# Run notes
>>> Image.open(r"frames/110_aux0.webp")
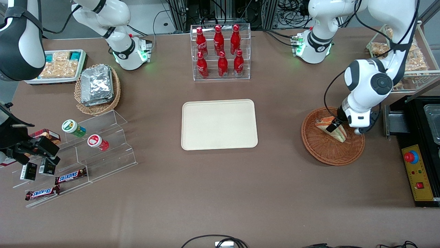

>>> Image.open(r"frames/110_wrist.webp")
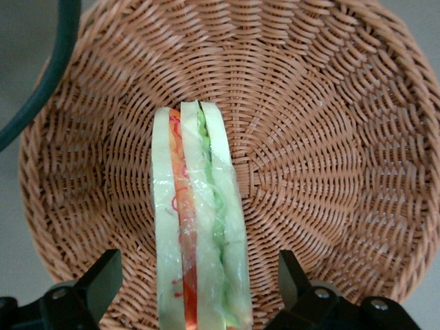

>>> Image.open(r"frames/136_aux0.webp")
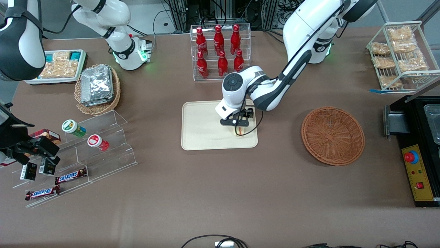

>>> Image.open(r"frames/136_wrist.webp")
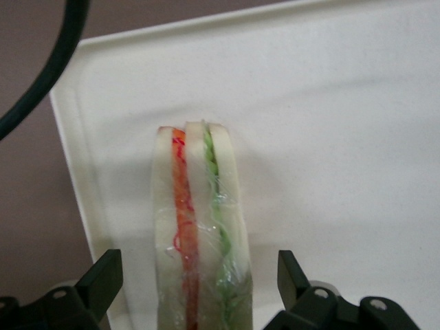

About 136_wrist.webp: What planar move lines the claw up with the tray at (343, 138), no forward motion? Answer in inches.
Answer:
3.8 inches to the right, 2.7 inches up
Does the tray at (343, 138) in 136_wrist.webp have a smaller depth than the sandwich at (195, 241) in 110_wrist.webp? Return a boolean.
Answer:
false
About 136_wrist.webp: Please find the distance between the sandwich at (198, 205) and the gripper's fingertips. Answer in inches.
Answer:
roughly 1.6 inches
